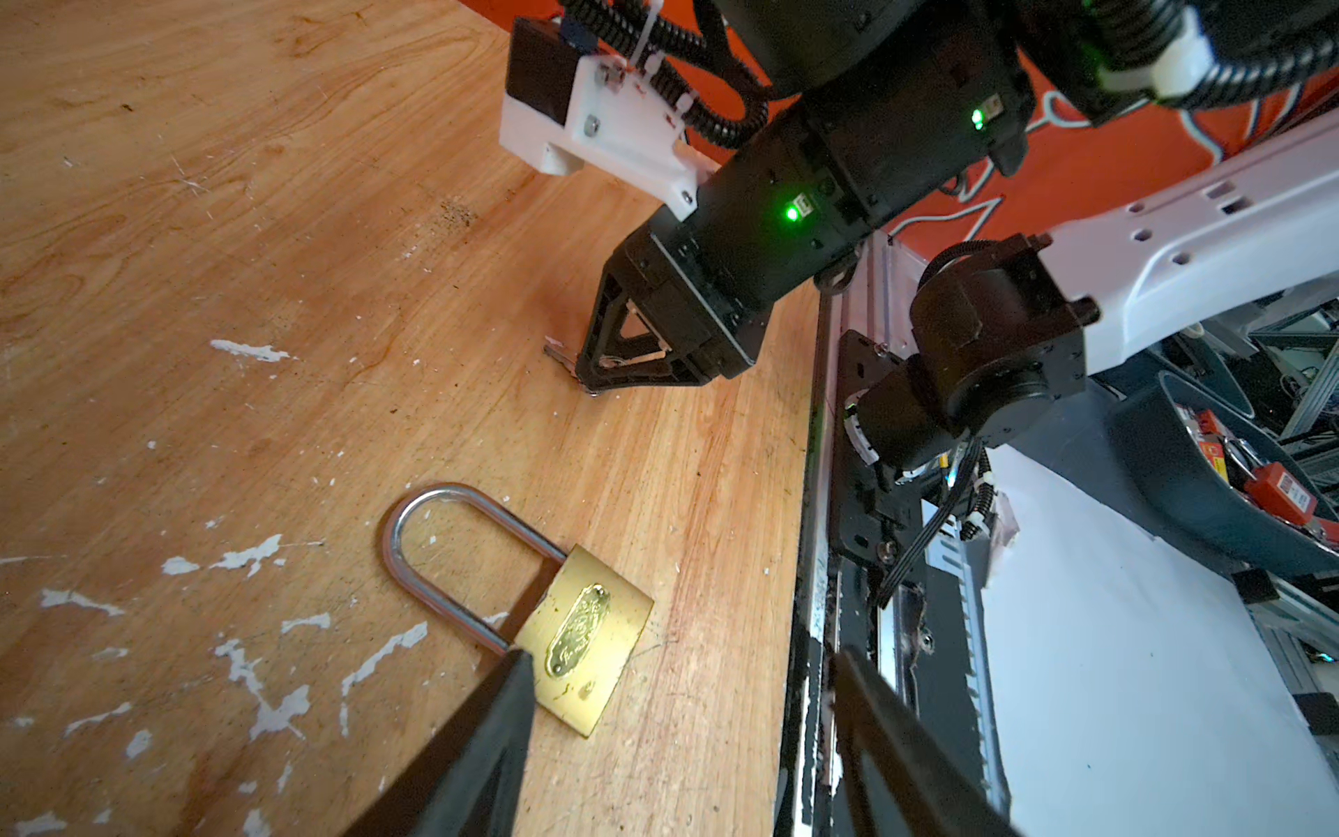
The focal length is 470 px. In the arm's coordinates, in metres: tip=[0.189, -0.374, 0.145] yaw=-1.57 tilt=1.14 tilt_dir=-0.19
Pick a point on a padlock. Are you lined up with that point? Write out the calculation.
Padlock: pixel (583, 626)
Spot straight below the gripper: (560, 723)
Gap right in the image ≈ 0.005 m
Gap up in the image ≈ 0.033 m
Image right, in the arm's axes = (cos(yaw), sin(yaw)) = (cos(-1.57), sin(-1.57)) = (0.001, -1.000)
Image up, in the arm's axes = (-sin(yaw), cos(yaw)) = (1.000, 0.001)
Move = gap right × image right + gap up × image up = 0.005 × (0.001, -1.000) + 0.033 × (1.000, 0.001) = (0.033, -0.005) m
Goal = tip + move = (0.189, -0.374) + (0.033, -0.005) = (0.222, -0.379) m
Length of the move = √(0.033² + (-0.005)²) = 0.033 m
Lined up (within 0.02 m)? 0.033 ≥ 0.02, so no
